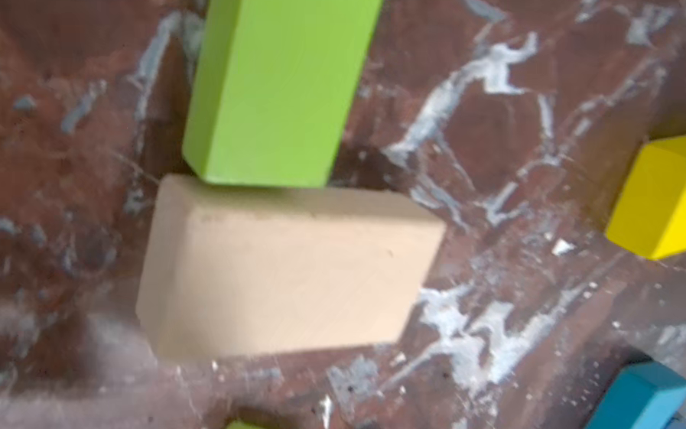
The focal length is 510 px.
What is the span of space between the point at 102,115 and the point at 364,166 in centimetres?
5.8

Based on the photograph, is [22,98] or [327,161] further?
[327,161]

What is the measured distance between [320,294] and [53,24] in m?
0.066

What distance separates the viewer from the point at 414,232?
11.1 centimetres

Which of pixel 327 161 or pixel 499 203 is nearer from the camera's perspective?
pixel 327 161

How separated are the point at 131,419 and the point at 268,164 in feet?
0.213

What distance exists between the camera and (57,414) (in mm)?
95

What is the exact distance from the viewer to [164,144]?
8.5 centimetres

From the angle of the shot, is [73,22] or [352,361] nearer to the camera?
[73,22]

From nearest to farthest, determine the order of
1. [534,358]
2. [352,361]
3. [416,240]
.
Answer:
[416,240] < [352,361] < [534,358]

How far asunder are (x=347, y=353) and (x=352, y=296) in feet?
0.126

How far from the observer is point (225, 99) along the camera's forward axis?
0.075 metres

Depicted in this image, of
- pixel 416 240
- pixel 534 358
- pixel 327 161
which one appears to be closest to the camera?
pixel 327 161

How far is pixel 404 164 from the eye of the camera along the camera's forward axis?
123 mm

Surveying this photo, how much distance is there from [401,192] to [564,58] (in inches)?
1.95

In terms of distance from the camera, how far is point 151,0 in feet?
0.243

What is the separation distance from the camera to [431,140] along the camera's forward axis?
125 millimetres

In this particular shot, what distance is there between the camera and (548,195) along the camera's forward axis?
0.163 meters

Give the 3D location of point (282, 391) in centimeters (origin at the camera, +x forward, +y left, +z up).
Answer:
(13.4, 1.6, -4.3)

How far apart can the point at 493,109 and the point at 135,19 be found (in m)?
0.087

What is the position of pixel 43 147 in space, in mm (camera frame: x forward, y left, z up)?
(73, 47, 10)

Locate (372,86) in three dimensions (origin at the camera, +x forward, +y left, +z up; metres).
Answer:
(0.108, -0.005, 0.024)

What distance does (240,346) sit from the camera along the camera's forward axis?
0.096 meters
